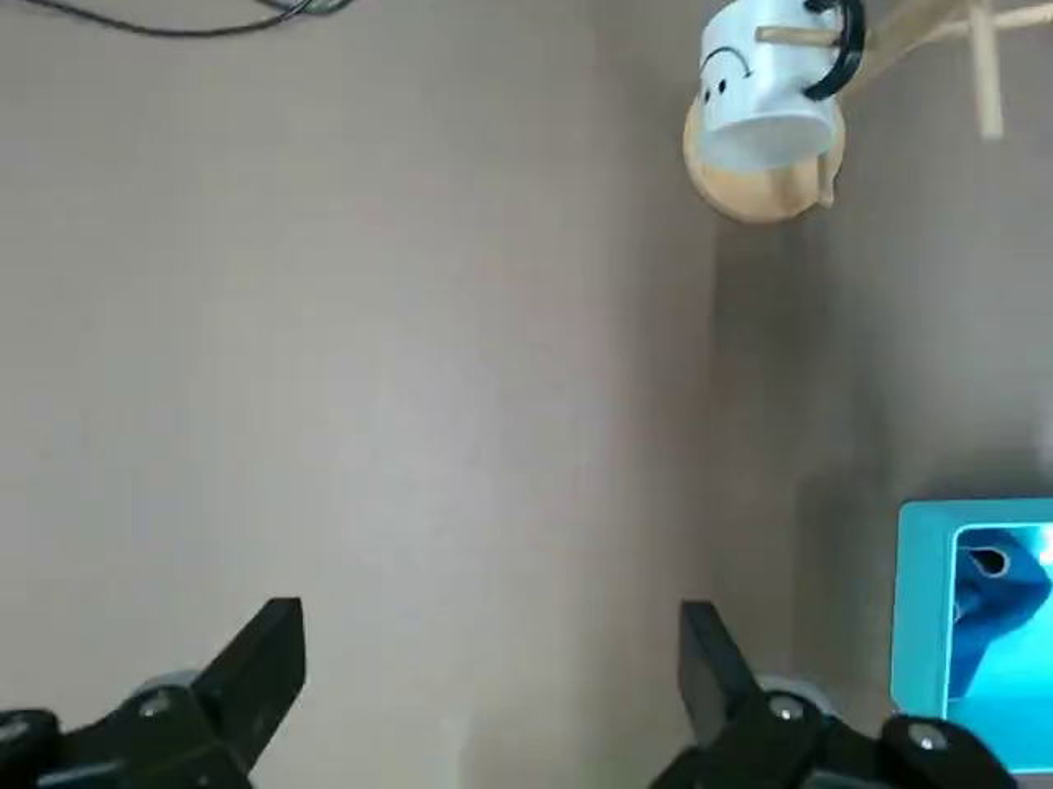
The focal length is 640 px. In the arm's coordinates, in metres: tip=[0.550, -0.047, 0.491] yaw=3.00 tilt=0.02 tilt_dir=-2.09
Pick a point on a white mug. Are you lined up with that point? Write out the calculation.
White mug: pixel (765, 94)
Going straight down, the gripper lands at: (525, 401)
Error right in the picture: about 0.155 m
Error up in the picture: about 0.219 m
Picture right, in the arm's axes = (cos(yaw), sin(yaw)) = (cos(3.00), sin(3.00)) = (-0.990, 0.141)
Picture up, in the arm's axes = (-sin(yaw), cos(yaw)) = (-0.141, -0.990)
Move = error right * picture right + error up * picture up = 0.155 * (-0.990, 0.141) + 0.219 * (-0.141, -0.990) = (-0.184, -0.195) m
New position = tip + move = (0.550, -0.047) + (-0.184, -0.195) = (0.366, -0.242) m
Distance to move = sqrt((-0.184)^2 + (-0.195)^2) = 0.268 m
Lined up (within 0.02 m)? 0.268 >= 0.02, so no
